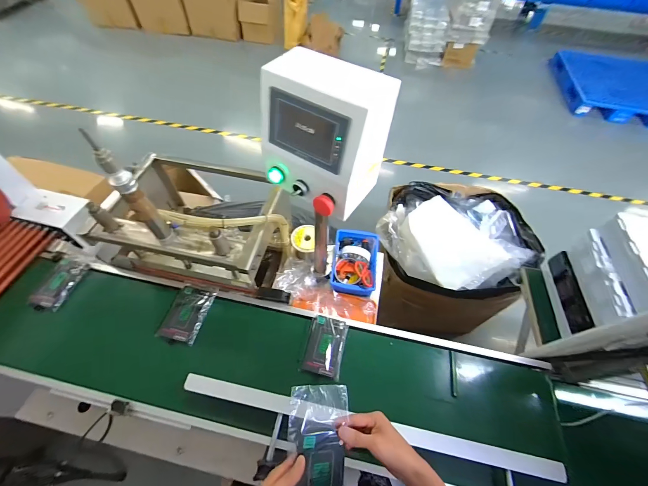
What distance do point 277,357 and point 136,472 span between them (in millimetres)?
1019

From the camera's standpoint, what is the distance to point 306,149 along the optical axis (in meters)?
0.436

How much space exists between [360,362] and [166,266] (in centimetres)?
54.8

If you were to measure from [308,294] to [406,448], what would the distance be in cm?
45.8

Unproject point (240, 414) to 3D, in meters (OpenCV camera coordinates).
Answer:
(-0.175, 0.357, 0.584)

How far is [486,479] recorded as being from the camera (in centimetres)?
54.7

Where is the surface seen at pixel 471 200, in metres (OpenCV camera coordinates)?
(0.669, -0.191, 1.268)

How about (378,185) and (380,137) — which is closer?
(380,137)

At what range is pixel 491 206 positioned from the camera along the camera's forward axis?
1.200 metres

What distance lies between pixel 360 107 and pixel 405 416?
667 millimetres

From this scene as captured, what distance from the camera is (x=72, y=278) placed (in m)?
0.744

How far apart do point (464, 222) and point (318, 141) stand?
2.960ft

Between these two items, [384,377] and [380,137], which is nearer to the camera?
[380,137]

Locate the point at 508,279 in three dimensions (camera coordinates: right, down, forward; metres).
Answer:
(0.682, 0.133, 1.036)

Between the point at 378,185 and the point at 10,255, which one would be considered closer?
the point at 10,255

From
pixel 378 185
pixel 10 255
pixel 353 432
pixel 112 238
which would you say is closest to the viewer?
pixel 353 432

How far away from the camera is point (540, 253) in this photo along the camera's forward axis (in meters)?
1.072

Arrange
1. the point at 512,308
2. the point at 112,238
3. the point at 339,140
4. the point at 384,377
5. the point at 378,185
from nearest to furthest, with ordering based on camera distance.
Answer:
the point at 339,140
the point at 112,238
the point at 384,377
the point at 512,308
the point at 378,185

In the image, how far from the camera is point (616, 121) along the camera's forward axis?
1977 millimetres

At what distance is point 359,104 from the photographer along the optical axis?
357mm

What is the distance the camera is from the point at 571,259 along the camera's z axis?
0.775 m

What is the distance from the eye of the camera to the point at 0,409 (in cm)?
75.7

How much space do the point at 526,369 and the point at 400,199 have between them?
76.6cm
